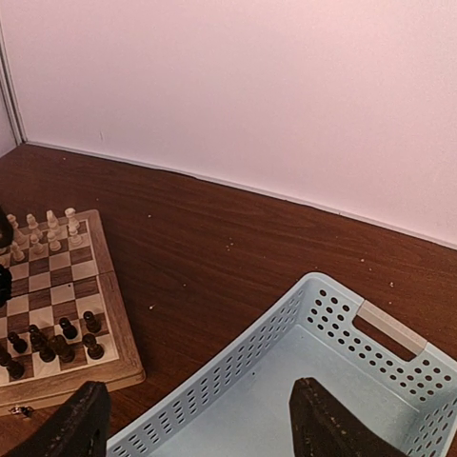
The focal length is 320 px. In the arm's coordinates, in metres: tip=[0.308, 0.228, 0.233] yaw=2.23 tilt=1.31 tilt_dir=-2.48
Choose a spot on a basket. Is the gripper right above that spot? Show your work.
Basket: at (229, 409)
Where the gripper would land: below the image
Offset right in the image ≈ 0.025 m
Offset up in the image ≈ 0.069 m
Image right, in the arm's axes = (cos(yaw), sin(yaw)) = (cos(2.23), sin(2.23)) = (-0.612, 0.790)
Image up, in the arm's axes = (-sin(yaw), cos(yaw)) = (-0.790, -0.612)
Move = offset right * image right + offset up * image up = 0.025 * (-0.612, 0.790) + 0.069 * (-0.790, -0.612) = (-0.070, -0.022) m
Target = tip + move = (0.308, 0.228) + (-0.070, -0.022) = (0.238, 0.206) m
Distance to move = sqrt((-0.070)^2 + (-0.022)^2) = 0.073 m
Lined up (within 0.02 m)? 0.073 >= 0.02, so no
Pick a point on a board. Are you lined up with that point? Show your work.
Board: at (70, 281)
Where the gripper would land: below the image
Offset right in the image ≈ -0.165 m
Offset up in the image ≈ 0.219 m
Image right, in the arm's axes = (cos(yaw), sin(yaw)) = (cos(2.23), sin(2.23)) = (-0.612, 0.790)
Image up, in the arm's axes = (-sin(yaw), cos(yaw)) = (-0.790, -0.612)
Move = offset right * image right + offset up * image up = -0.165 * (-0.612, 0.790) + 0.219 * (-0.790, -0.612) = (-0.072, -0.264) m
Target = tip + move = (0.308, 0.228) + (-0.072, -0.264) = (0.236, -0.036) m
Distance to move = sqrt((-0.072)^2 + (-0.264)^2) = 0.274 m
Lined up (within 0.02 m)? 0.274 >= 0.02, so no
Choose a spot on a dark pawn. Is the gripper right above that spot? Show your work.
Dark pawn: at (70, 332)
Where the gripper would land: below the image
Offset right in the image ≈ -0.143 m
Offset up in the image ≈ 0.141 m
Image right, in the arm's axes = (cos(yaw), sin(yaw)) = (cos(2.23), sin(2.23)) = (-0.612, 0.790)
Image up, in the arm's axes = (-sin(yaw), cos(yaw)) = (-0.790, -0.612)
Move = offset right * image right + offset up * image up = -0.143 * (-0.612, 0.790) + 0.141 * (-0.790, -0.612) = (-0.024, -0.199) m
Target = tip + move = (0.308, 0.228) + (-0.024, -0.199) = (0.284, 0.029) m
Distance to move = sqrt((-0.024)^2 + (-0.199)^2) = 0.200 m
Lined up (within 0.02 m)? 0.200 >= 0.02, so no
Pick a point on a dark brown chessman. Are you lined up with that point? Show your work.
Dark brown chessman: at (93, 347)
Where the gripper would land: below the image
Offset right in the image ≈ -0.111 m
Offset up in the image ≈ 0.121 m
Image right, in the arm's axes = (cos(yaw), sin(yaw)) = (cos(2.23), sin(2.23)) = (-0.612, 0.790)
Image up, in the arm's axes = (-sin(yaw), cos(yaw)) = (-0.790, -0.612)
Move = offset right * image right + offset up * image up = -0.111 * (-0.612, 0.790) + 0.121 * (-0.790, -0.612) = (-0.028, -0.162) m
Target = tip + move = (0.308, 0.228) + (-0.028, -0.162) = (0.280, 0.066) m
Distance to move = sqrt((-0.028)^2 + (-0.162)^2) = 0.164 m
Lined up (within 0.02 m)? 0.164 >= 0.02, so no
